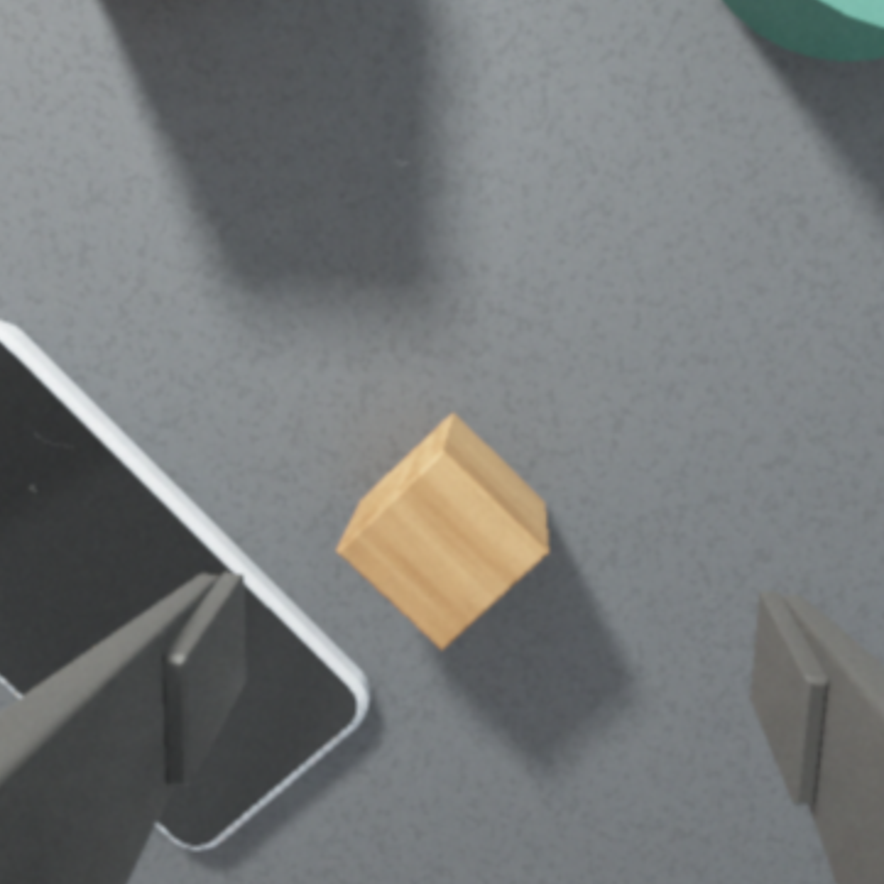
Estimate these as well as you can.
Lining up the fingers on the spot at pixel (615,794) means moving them 2.9 cm to the right and 13.0 cm down.
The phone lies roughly 18.5 cm from the fingertips.
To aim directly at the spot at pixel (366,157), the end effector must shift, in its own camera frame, up.
